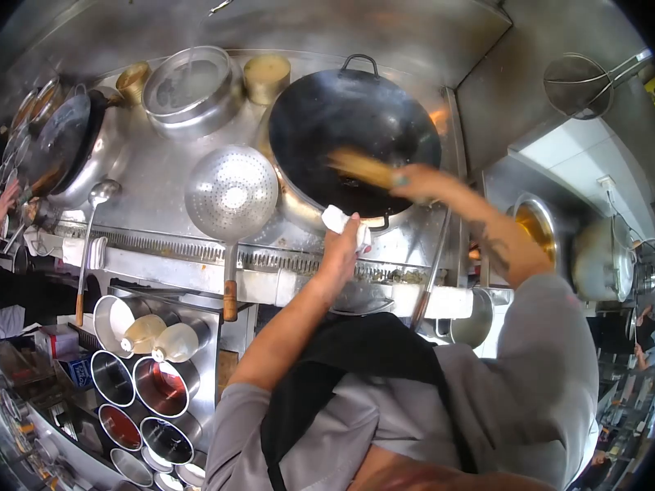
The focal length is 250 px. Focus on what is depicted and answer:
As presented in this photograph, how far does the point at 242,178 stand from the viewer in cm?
67.0

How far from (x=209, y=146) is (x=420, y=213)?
0.74 meters

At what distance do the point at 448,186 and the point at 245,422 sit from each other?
51.5cm

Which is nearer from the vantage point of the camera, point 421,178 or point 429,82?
point 421,178

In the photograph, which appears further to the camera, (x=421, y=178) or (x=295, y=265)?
(x=295, y=265)

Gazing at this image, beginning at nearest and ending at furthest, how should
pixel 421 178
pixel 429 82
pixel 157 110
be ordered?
pixel 421 178
pixel 157 110
pixel 429 82

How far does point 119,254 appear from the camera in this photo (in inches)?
22.74

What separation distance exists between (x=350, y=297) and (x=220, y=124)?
2.328ft

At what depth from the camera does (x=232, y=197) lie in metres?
0.67

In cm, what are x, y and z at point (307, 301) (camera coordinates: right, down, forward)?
(-3.2, 9.3, 41.1)

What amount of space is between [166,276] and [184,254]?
0.10 m

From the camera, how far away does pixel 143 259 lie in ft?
1.90

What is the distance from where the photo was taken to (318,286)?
42.9 cm

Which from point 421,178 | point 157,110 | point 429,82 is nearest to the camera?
point 421,178

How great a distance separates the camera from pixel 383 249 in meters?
0.77

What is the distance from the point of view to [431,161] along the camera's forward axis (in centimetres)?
60.1

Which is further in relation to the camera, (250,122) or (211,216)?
(250,122)

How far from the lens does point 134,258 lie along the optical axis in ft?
1.91

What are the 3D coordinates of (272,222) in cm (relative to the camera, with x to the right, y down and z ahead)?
(-16.2, -6.9, 73.5)

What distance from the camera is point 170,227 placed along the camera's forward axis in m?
0.68

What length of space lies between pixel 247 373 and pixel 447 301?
0.59 m

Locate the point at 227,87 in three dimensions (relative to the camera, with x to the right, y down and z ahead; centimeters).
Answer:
(-31.7, -51.3, 64.7)

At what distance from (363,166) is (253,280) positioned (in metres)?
0.40
